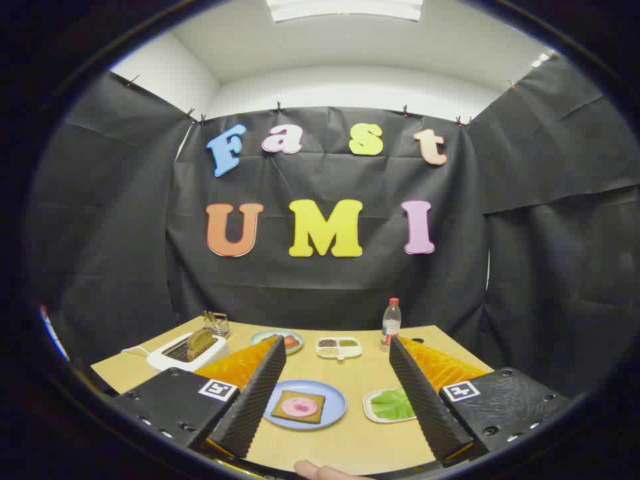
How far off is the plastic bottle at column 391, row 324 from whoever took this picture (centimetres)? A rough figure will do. 63 centimetres
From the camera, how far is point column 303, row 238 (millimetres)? 1041 millimetres
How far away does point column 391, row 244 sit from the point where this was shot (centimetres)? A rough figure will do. 100 centimetres
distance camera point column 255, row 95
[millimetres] 1134 millimetres
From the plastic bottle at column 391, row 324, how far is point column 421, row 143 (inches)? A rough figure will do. 42 inches
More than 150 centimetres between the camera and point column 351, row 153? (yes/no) No
